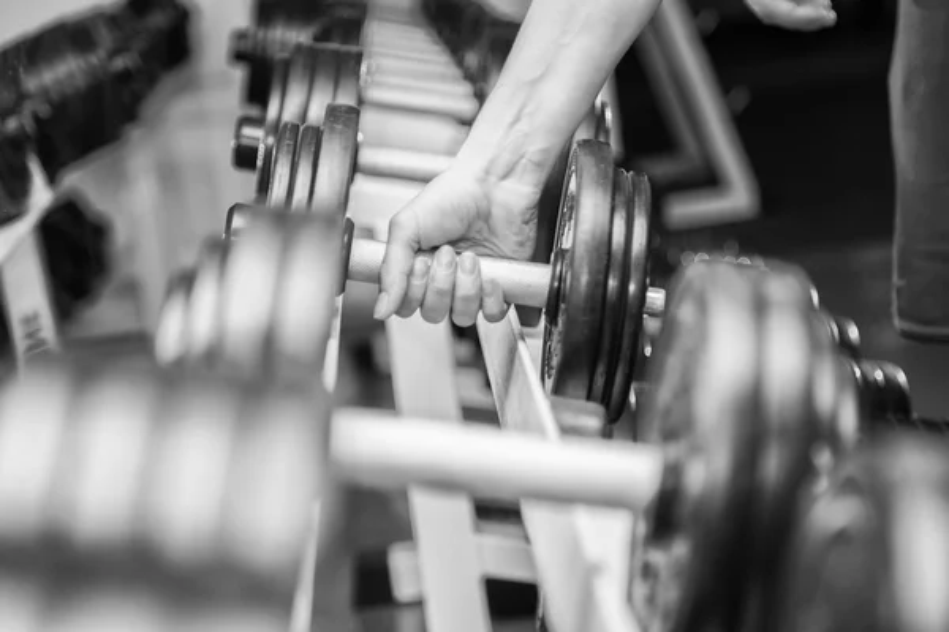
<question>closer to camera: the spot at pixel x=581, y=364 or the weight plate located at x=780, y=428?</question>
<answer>The weight plate located at x=780, y=428 is in front.</answer>
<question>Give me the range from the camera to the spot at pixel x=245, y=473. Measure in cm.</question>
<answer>Looks like 64.7 centimeters.</answer>
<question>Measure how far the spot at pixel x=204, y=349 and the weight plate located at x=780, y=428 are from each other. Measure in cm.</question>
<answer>It's about 28.0 centimeters.</answer>
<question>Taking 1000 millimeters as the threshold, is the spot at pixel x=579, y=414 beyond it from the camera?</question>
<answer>Nope</answer>
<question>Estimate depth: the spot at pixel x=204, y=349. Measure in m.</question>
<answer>0.750 meters from the camera.</answer>
